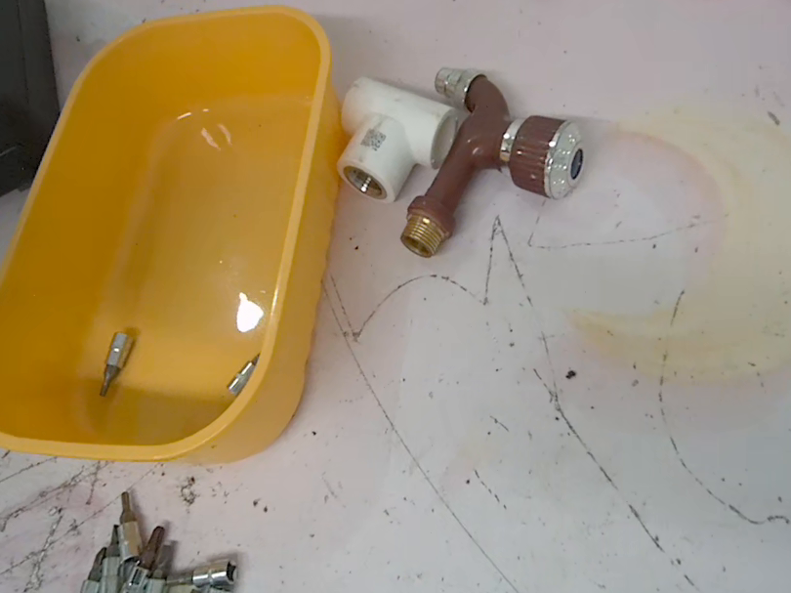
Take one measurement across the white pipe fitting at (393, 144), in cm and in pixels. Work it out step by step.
Physical span ~ 5.6 cm
Opposite edges: (346, 129), (441, 161)
Span in pixels = sqrt((441 - 346)**2 + (161 - 129)**2) = 100 px
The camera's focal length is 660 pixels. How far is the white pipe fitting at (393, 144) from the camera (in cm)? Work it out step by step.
Distance from the camera = focal length * physical span / span in pixels = 660 * 5.6 / 100 = 37.0 cm
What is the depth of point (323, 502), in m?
0.321
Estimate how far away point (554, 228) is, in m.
0.354
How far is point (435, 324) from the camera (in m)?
0.346
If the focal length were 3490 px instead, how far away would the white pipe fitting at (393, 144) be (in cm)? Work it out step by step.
Distance from the camera = focal length * physical span / span in pixels = 3490 * 5.6 / 100 = 195.4 cm
